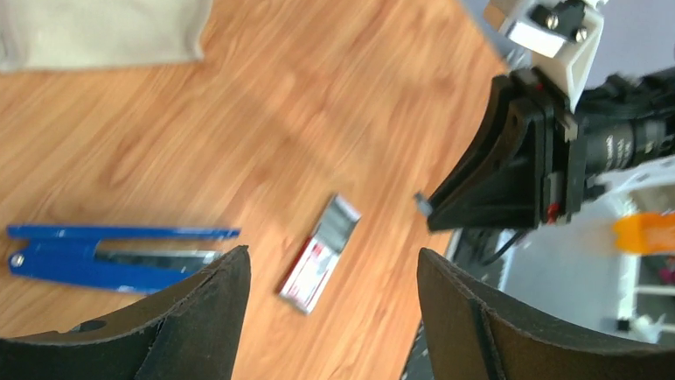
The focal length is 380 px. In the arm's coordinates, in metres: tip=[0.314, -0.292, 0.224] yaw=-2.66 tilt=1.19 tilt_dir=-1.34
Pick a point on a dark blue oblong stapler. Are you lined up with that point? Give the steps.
Dark blue oblong stapler: at (63, 259)
Going straight down, the gripper lands at: (202, 276)
Offset right in the image: about -0.099 m
Offset up in the image: about 0.005 m
Image right, in the arm's axes = (cos(yaw), sin(yaw)) = (cos(-2.66), sin(-2.66)) = (-0.886, -0.463)
Image up, in the arm's axes = (-sin(yaw), cos(yaw)) = (0.463, -0.886)
Move = offset right * image right + offset up * image up = -0.099 * (-0.886, -0.463) + 0.005 * (0.463, -0.886) = (0.090, 0.041) m
Target = tip + move = (0.314, -0.292) + (0.090, 0.041) = (0.404, -0.251) m
Distance to move = sqrt(0.090^2 + 0.041^2) = 0.099 m
Lined up (within 0.02 m)? 0.099 >= 0.02, so no
